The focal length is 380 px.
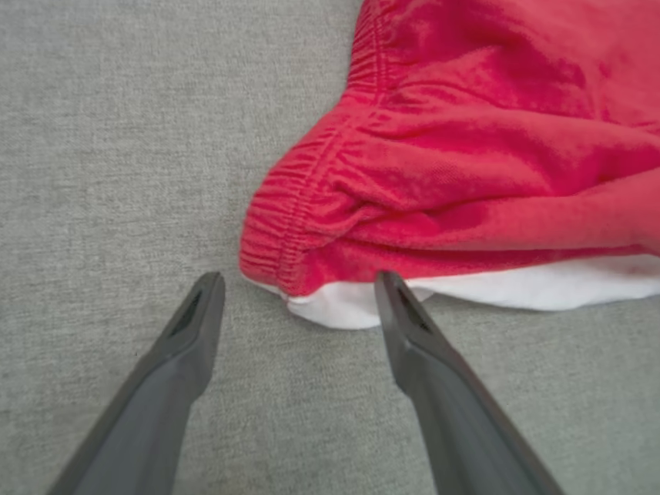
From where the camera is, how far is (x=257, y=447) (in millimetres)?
110

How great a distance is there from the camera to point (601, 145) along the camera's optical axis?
11.8cm

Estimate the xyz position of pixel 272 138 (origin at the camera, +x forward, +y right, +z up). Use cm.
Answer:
(14.5, -2.2, 4.2)

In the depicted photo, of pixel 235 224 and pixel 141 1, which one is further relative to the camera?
pixel 141 1

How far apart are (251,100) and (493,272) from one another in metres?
0.113

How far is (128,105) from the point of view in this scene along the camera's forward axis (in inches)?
5.27

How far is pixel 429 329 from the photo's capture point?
83 mm

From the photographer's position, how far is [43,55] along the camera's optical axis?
13.3 centimetres

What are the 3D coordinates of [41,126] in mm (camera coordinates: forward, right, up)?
(122, -98, 41)

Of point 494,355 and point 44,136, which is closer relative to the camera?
point 44,136

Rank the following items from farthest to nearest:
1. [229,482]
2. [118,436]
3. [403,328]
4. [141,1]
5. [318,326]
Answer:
[141,1]
[318,326]
[229,482]
[403,328]
[118,436]

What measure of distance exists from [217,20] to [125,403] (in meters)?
0.160

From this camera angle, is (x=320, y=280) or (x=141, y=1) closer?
(x=320, y=280)

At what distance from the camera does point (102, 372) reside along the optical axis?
104 millimetres

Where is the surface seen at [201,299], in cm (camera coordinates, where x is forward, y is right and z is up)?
(9.2, -3.2, -1.3)

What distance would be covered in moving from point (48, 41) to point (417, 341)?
0.169 m

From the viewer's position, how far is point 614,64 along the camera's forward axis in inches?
5.66

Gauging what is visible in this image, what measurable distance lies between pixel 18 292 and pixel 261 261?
73 millimetres

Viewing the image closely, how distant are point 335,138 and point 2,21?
143 millimetres

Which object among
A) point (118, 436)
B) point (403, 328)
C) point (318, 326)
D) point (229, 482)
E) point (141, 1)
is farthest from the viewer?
point (141, 1)

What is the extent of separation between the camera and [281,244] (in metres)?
0.101

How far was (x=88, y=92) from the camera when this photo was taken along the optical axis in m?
0.132

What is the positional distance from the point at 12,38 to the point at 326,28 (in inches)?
5.06
